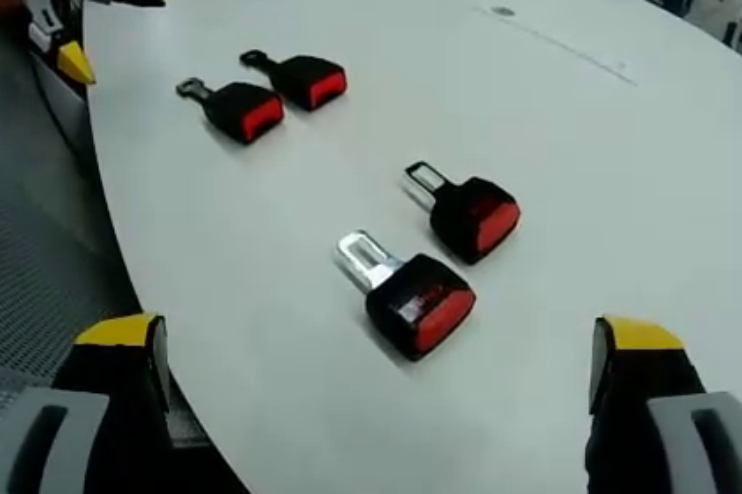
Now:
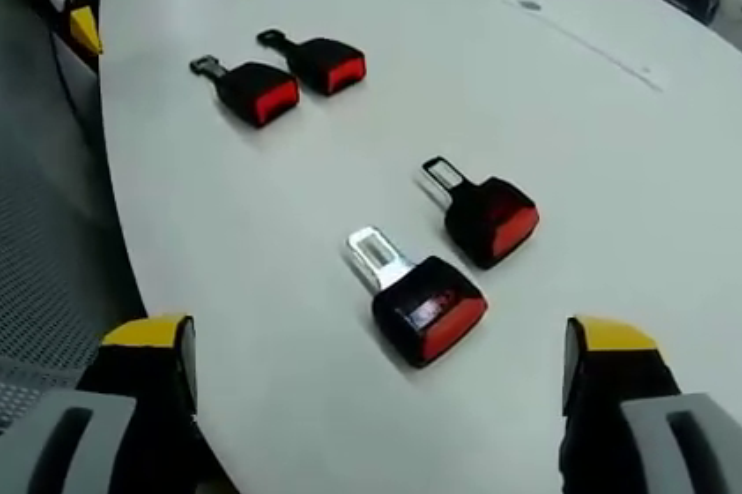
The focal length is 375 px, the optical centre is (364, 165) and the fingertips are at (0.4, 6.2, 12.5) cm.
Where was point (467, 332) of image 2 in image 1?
[459, 324]
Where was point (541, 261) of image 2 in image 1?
[526, 254]
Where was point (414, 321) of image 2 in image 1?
[407, 315]
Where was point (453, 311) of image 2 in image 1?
[443, 304]
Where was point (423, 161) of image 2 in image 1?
[406, 166]
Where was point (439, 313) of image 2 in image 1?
[430, 306]
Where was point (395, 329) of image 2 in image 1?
[389, 324]
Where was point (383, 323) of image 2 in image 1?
[377, 320]
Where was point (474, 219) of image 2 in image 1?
[458, 217]
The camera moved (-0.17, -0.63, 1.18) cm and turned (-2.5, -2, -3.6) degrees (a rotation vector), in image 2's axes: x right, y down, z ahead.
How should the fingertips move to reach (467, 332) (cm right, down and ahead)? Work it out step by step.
Match in image 1: (459, 324)
Lens distortion: large, but it has little effect on this depth
Without the rotation = (459, 324) rotated by (2.5, 2, 3.6) degrees = (462, 312)
Disparity in y = 312 − 332 = -20 px
Pixels from centre = 312 − 165 = 147 px
Depth = (focal length × move down − pixels from centre × move ahead) / disparity = (375 × (-0.63) − 147 × 1.18) / (-20) = (-236.25 − 173.46) / (-20) = -409.71 / (-20) = 20.5 cm
Right of the camera ≈ 6.3 cm
Down from the camera ≈ 10.1 cm
From the fingertips = (right, down, depth) − fingertips = (6.3, 10.1, 20.5) − (0.4, 6.2, 12.5) = (5.9, 3.9, 8.0) cm
Between the fingers? no
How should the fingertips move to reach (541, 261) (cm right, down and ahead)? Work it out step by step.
Match in image 1: (526, 254)
Lens distortion: too large to triangulate
Depth by eye ≈ 23.5 cm
Right of the camera ≈ 12.4 cm
Down from the camera ≈ 6.7 cm
From the fingertips = (right, down, depth) − fingertips = (12.4, 6.7, 23.5) − (0.4, 6.2, 12.5) = (12.0, 0.5, 11.0) cm
Between the fingers? no
